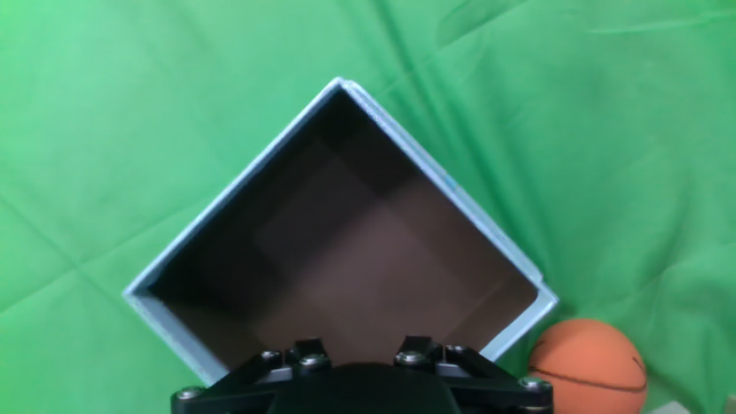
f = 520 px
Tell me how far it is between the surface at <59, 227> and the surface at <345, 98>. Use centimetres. approx. 19.9 centimeters
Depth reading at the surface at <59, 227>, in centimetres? approx. 33.0 centimeters
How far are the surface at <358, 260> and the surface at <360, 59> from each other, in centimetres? approx. 12.2 centimeters
